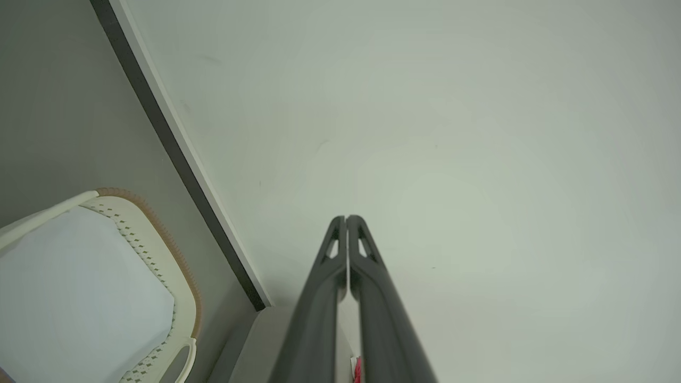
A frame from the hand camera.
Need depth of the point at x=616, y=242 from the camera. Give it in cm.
64 cm
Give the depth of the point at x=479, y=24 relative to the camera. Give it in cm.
44 cm
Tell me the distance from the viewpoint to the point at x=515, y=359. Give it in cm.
94 cm
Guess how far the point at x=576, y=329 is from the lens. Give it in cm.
82 cm
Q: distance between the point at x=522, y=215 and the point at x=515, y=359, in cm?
67 cm
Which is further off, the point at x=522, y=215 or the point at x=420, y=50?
the point at x=522, y=215
